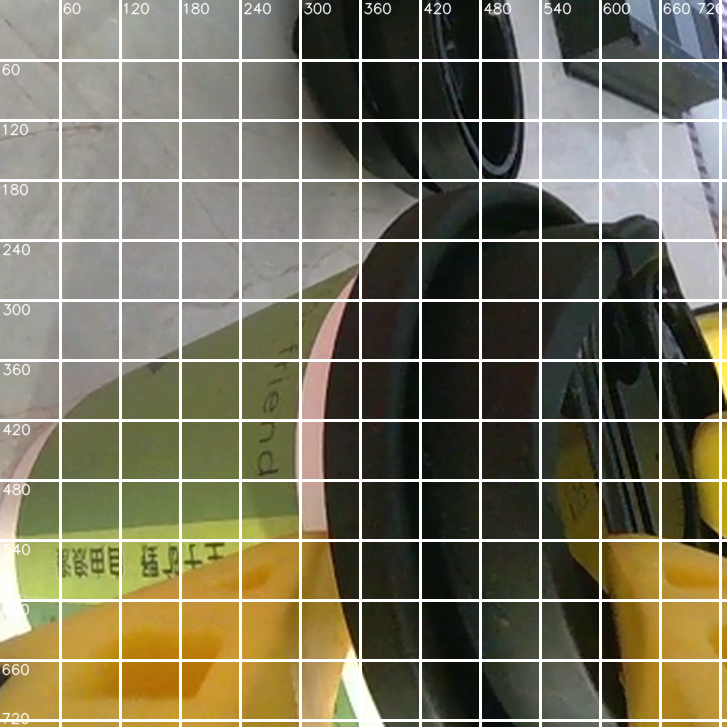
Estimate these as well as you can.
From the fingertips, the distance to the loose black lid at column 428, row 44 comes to 165 mm.
